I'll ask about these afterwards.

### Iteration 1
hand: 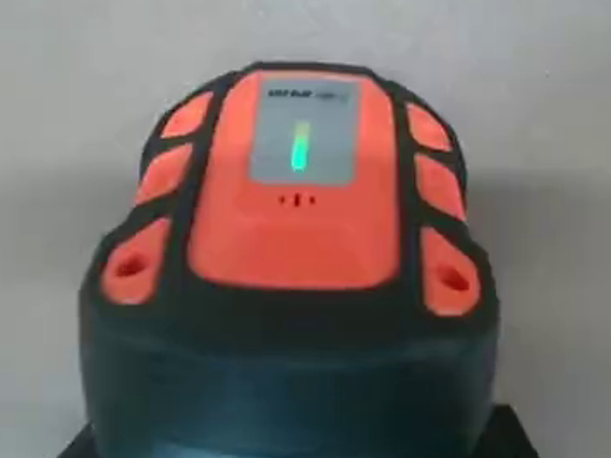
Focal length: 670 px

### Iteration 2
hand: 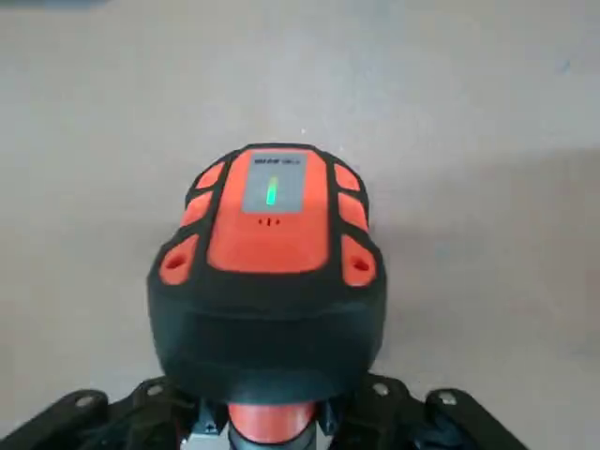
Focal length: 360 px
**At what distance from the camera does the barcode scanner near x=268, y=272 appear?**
Approximately 0.083 m.

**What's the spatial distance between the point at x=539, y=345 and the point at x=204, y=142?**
Approximately 0.251 m.

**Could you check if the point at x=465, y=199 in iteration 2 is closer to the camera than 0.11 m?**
No.

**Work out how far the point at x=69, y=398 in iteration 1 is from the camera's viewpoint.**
Approximately 0.195 m.

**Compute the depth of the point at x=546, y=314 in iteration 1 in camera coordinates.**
Approximately 0.184 m.

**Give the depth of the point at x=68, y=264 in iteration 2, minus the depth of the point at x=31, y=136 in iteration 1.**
0.046 m.

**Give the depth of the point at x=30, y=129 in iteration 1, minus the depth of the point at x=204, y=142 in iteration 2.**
-0.037 m.

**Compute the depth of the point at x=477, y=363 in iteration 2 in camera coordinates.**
Approximately 0.238 m.

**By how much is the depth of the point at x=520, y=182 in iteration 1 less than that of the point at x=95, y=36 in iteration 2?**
0.032 m.

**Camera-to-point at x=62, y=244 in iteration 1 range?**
Approximately 0.187 m.

